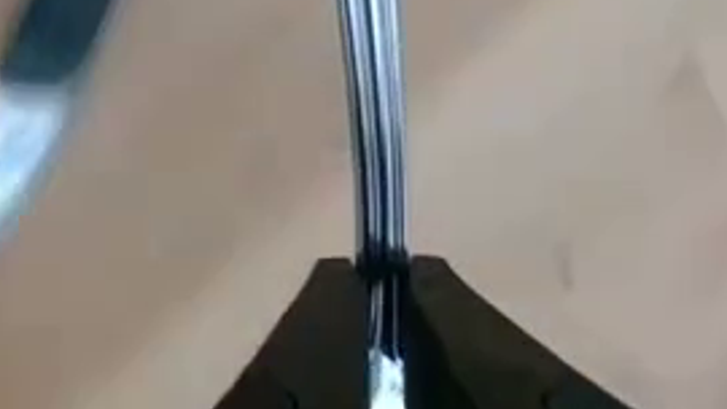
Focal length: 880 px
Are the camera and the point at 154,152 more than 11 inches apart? No.
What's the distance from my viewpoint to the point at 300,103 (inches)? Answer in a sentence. Its depth is about 8.3 inches.
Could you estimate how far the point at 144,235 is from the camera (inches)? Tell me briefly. Close to 8.1 inches.
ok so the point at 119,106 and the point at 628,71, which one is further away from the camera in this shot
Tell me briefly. The point at 628,71.
